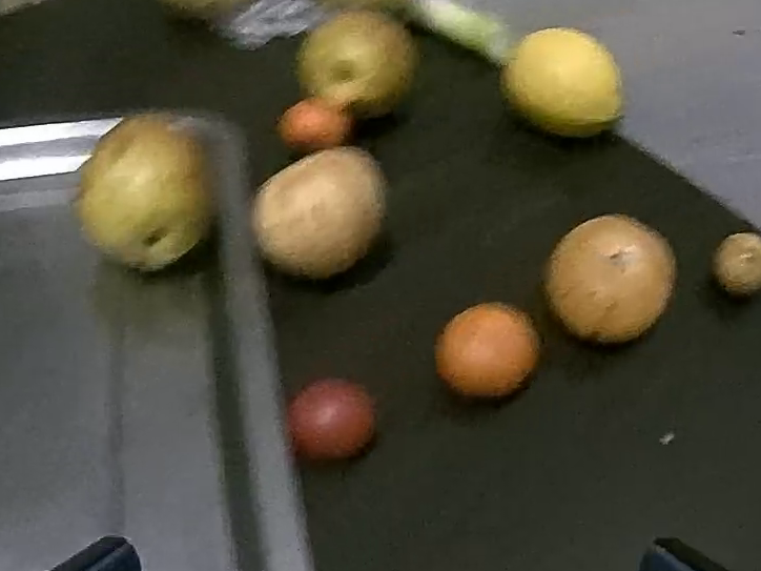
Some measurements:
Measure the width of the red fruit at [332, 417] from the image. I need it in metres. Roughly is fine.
approx. 0.03 metres
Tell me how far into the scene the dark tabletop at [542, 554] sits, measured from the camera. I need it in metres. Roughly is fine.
approx. 0.23 metres
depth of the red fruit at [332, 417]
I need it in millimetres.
approx. 232 millimetres
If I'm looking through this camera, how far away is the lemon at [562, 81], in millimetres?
approx. 357 millimetres
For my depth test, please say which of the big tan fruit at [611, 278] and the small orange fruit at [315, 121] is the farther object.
the small orange fruit
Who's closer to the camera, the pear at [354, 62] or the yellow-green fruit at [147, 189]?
the yellow-green fruit
